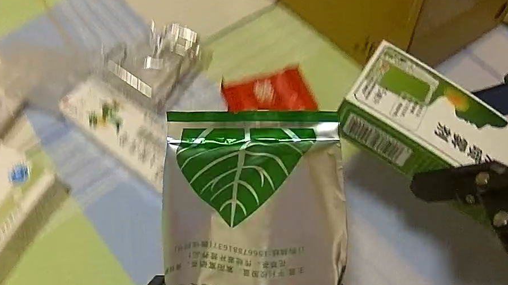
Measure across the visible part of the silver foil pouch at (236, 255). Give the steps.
Actual span ≈ 6.1 cm
Edges: (164, 253), (346, 259)
Apparent span = √((346 − 164)² + (259 − 253)²) = 182 px
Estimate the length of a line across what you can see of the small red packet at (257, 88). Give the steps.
Actual span ≈ 6.8 cm
Edges: (220, 89), (309, 88)
Apparent span = √((309 − 220)² + (89 − 88)²) = 89 px
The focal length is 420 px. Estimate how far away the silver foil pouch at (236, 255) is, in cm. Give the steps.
Depth = focal length × actual span ÷ apparent span = 420 × 6.1 ÷ 182 = 14.1 cm
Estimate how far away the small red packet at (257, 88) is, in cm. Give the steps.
Depth = focal length × actual span ÷ apparent span = 420 × 6.8 ÷ 89 = 32.1 cm
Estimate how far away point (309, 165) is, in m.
0.16
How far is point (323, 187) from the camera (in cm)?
15.1
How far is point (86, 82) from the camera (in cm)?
31.3
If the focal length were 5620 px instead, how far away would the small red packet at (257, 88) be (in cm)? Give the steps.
Depth = focal length × actual span ÷ apparent span = 5620 × 6.8 ÷ 89 = 429.4 cm
